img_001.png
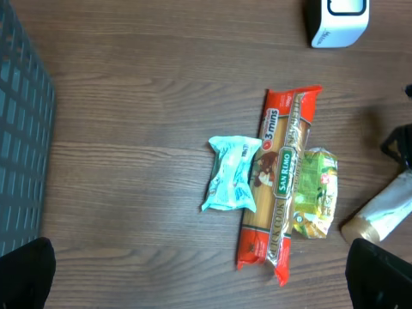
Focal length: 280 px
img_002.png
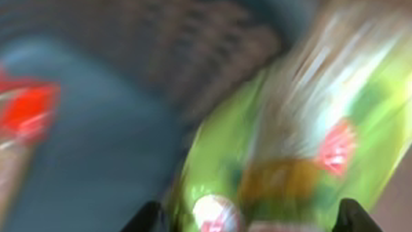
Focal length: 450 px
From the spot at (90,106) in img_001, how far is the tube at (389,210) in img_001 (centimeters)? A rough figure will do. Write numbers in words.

fifty-one centimetres

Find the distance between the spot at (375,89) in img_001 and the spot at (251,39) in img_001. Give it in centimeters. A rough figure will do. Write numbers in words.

twenty-five centimetres

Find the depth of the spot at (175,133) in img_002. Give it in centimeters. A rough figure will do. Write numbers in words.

fifty centimetres

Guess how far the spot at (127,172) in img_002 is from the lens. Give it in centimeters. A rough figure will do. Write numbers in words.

forty-nine centimetres

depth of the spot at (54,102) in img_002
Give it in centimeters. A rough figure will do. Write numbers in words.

forty-eight centimetres

